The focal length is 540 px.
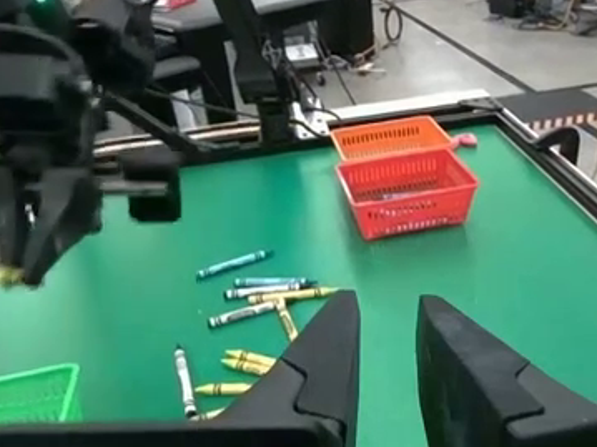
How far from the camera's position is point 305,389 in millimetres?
67

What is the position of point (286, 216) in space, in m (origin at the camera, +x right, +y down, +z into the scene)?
(-0.013, -0.009, 0.711)

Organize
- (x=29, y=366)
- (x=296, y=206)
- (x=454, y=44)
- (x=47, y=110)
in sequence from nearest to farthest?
1. (x=47, y=110)
2. (x=29, y=366)
3. (x=296, y=206)
4. (x=454, y=44)

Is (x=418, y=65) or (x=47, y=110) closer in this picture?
(x=47, y=110)

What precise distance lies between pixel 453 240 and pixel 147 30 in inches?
15.37

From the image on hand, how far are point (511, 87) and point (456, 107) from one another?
95.20 inches

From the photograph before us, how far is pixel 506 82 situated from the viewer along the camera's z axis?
3.131m

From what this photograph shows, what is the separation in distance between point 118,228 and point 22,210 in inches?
15.05

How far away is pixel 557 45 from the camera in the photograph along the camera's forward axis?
3.654m

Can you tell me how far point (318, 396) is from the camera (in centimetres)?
6.5

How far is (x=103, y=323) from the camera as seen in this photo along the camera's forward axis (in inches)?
22.53

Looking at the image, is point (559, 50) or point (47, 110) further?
point (559, 50)

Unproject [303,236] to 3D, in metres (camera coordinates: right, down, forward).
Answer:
(0.008, 0.016, 0.666)

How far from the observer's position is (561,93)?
2.844 metres

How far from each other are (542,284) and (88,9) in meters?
0.492

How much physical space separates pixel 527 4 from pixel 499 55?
1.059m

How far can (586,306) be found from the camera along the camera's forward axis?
49.1 cm

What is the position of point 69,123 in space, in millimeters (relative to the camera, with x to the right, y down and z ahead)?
(-154, -68, 375)

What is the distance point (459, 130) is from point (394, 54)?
3240 millimetres

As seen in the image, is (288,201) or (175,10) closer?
(288,201)

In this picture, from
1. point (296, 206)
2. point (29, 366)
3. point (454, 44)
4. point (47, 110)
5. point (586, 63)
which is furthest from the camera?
point (454, 44)

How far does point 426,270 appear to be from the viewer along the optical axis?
574mm

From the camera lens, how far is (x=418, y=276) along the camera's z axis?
1.863 ft
